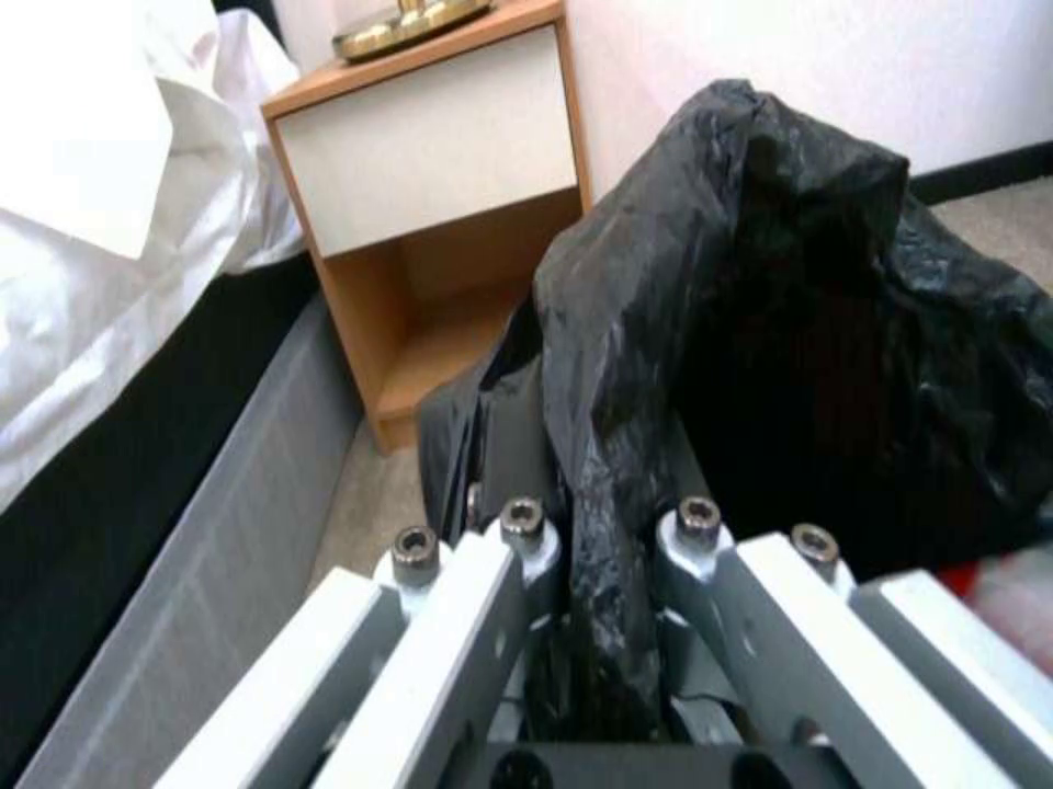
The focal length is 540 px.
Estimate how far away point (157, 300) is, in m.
0.507
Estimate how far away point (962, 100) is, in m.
0.925
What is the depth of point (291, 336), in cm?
80.0
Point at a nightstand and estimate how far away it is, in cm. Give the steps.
Position in the image: (433, 157)
Edges: (317, 270), (587, 179)
Apparent span = √((587 - 317)² + (270 - 179)²) = 285 px
Actual span ≈ 39.3 cm
Distance = focal length · actual span / apparent span = 540 · 39.3 / 285 = 74.5 cm
